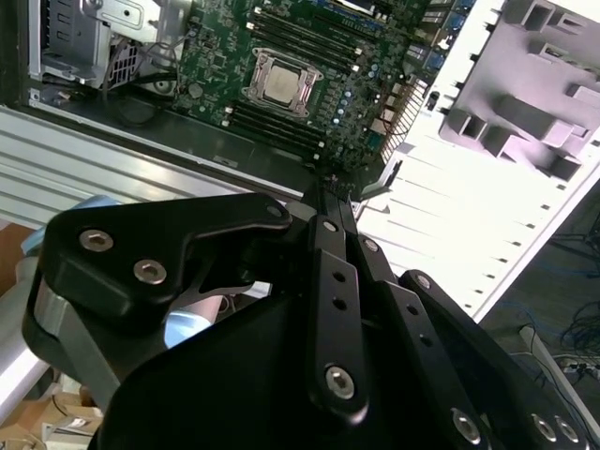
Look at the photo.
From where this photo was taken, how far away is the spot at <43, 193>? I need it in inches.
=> 25.8
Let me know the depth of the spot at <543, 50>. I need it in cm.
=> 47.9
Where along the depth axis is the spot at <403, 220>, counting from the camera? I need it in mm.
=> 653
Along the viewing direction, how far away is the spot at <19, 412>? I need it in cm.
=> 105.3
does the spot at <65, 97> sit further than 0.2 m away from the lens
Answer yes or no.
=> Yes.
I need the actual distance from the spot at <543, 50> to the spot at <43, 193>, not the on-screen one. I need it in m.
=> 0.812
